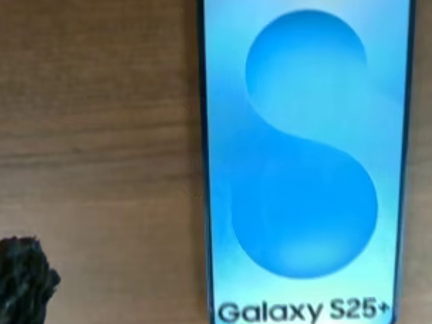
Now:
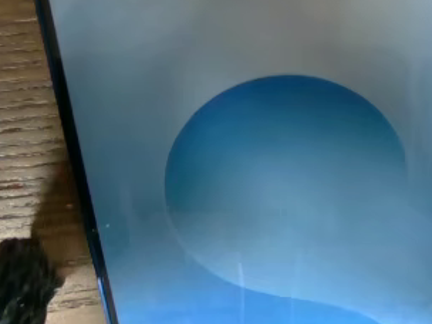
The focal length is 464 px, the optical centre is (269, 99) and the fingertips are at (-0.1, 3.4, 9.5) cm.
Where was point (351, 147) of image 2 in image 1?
[342, 49]
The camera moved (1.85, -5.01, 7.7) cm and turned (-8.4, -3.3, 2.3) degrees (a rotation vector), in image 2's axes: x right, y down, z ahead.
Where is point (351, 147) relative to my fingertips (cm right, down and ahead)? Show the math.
Match in image 1: (342, 49)
Lens distortion: small
Without the rotation = (342, 49) rotated by (8.4, 3.3, -2.3) degrees = (369, -26)
Parallax in y = -26 - 147 = -173 px
Pixels from centre = -26 - 99 = -125 px
Depth = (focal length * move down - pixels from centre * move ahead) / parallax = (464 * (-5.01) - (-125) * 7.7) / (-173) = (-2324.64 - (-962.5)) / (-173) = -1362.14 / (-173) = 7.9 cm
Right of the camera = (x - centre x) * depth / focal length = (351 - 269) * 7.9 / 464 = 1.4 cm
Down from the camera = (y - centre y) * depth / focal length = (147 - 99) * 7.9 / 464 = 0.8 cm
Offset = (right, down, depth) - fingertips = (1.4, 0.8, 7.9) - (-0.1, 3.4, 9.5) = (1.5, -2.6, -1.6) cm
Between the fingers? no
